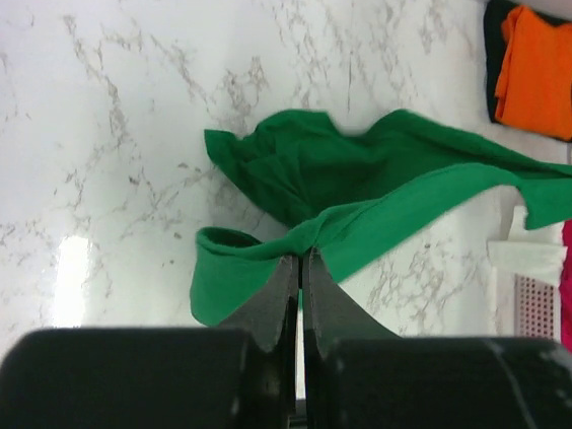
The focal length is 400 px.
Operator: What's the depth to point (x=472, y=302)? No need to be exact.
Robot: Depth: 677 millimeters.
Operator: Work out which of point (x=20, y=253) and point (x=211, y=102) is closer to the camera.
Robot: Point (x=20, y=253), I think.
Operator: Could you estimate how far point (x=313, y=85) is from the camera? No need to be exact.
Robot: The camera is 600 millimeters from point (x=313, y=85).
